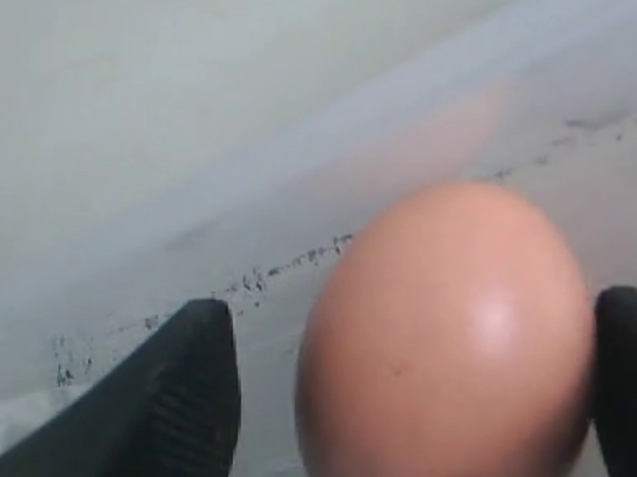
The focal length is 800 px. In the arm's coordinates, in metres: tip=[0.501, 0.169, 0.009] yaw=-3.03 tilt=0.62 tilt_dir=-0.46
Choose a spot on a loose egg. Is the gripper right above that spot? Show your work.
Loose egg: pixel (447, 365)
Spot straight below the gripper: (413, 354)
Error right in the picture ≈ 0.012 m
Error up in the picture ≈ 0.004 m
Picture right, in the arm's axes = (cos(yaw), sin(yaw)) = (cos(-3.03), sin(-3.03)) = (-0.994, -0.111)
Picture up, in the arm's axes = (-sin(yaw), cos(yaw)) = (0.111, -0.994)
Move = error right × picture right + error up × picture up = 0.012 × (-0.994, -0.111) + 0.004 × (0.111, -0.994) = (-0.011, -0.005) m
New position = tip + move = (0.501, 0.169) + (-0.011, -0.005) = (0.490, 0.164) m
Length of the move = √((-0.011)² + (-0.005)²) = 0.012 m
Lined up (within 0.02 m)? 0.012 < 0.02, so yes
